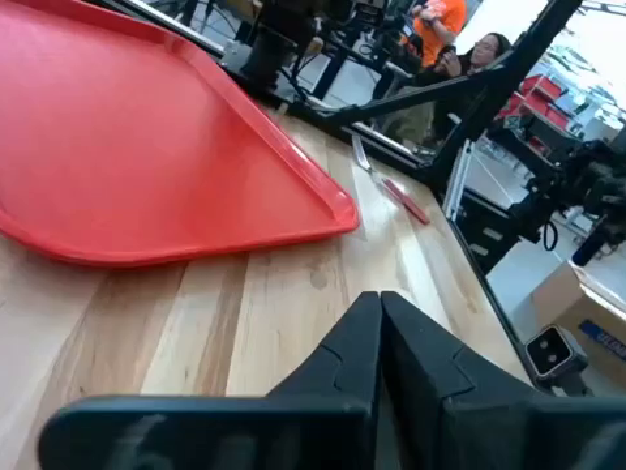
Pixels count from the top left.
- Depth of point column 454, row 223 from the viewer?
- Approximately 69.1 centimeters.
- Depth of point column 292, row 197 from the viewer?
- Approximately 47.6 centimeters.
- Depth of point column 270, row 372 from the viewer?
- Approximately 27.7 centimeters.
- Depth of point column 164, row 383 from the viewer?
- Approximately 23.6 centimeters.
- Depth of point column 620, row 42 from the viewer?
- Approximately 451.1 centimeters.
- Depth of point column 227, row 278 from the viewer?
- Approximately 32.6 centimeters.
